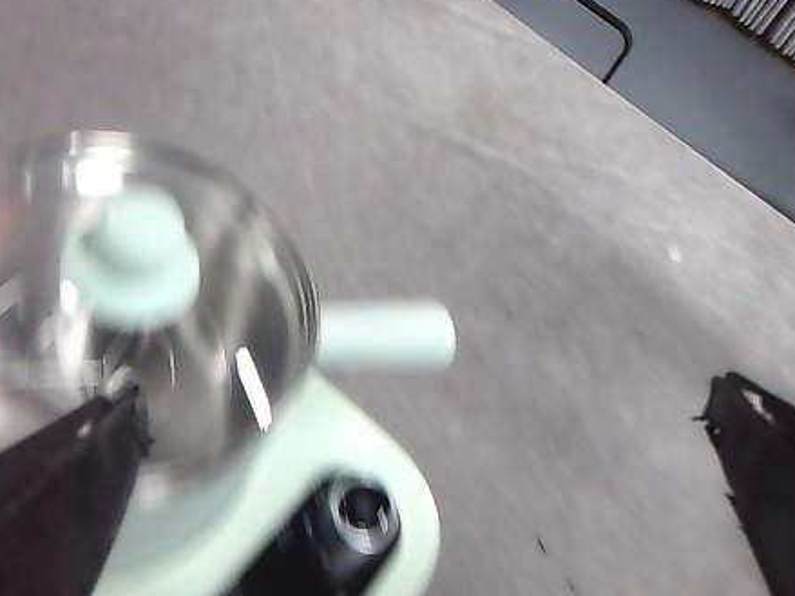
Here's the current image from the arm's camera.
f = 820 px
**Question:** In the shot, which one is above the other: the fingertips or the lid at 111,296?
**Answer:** The lid at 111,296 appears above the fingertips in the shot.

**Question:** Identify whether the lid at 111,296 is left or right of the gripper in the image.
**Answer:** Left, as far as I can tell.

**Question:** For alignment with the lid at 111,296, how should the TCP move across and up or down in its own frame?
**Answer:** Shift 4.5 inches to the left and 2.5 inches down.

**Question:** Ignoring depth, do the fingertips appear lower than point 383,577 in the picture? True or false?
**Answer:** False.

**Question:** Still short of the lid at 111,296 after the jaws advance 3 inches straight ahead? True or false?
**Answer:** True.

